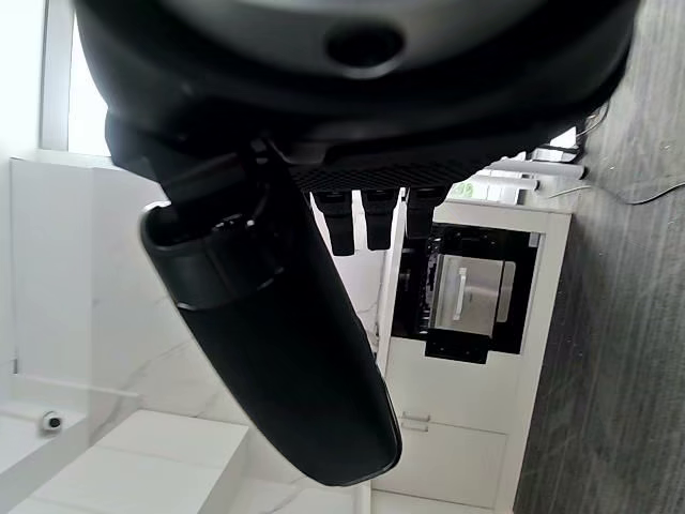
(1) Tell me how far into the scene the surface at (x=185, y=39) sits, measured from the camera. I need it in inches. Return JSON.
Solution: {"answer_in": 1.6}
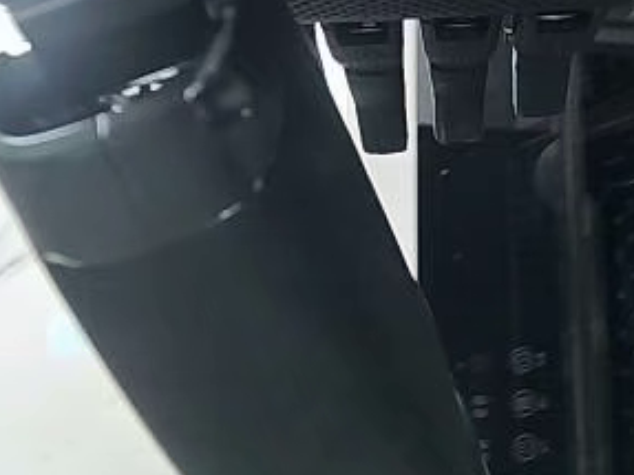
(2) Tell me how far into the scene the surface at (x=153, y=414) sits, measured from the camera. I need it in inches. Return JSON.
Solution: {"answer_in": 2.5}
